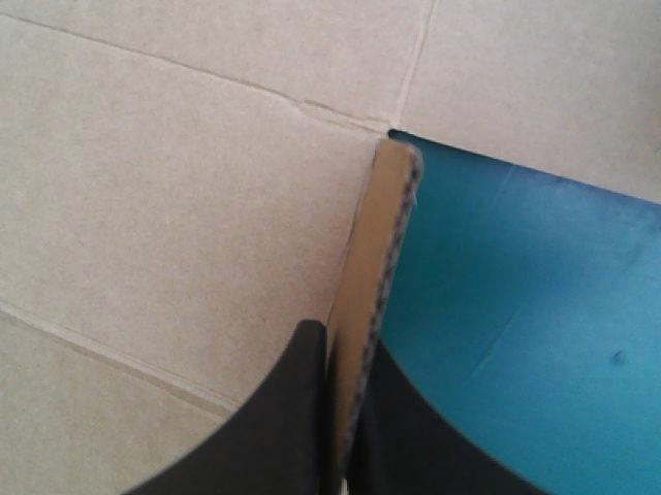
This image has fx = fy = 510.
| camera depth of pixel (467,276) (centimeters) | 15.6 |
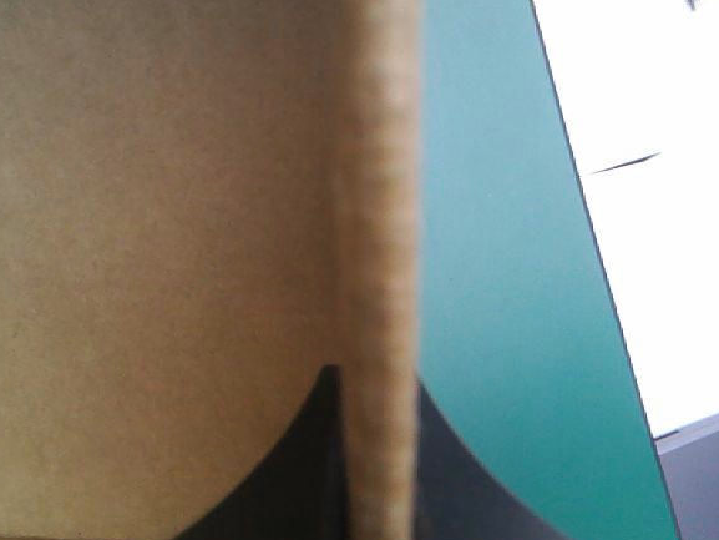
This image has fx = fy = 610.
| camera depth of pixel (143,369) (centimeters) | 15.2 |
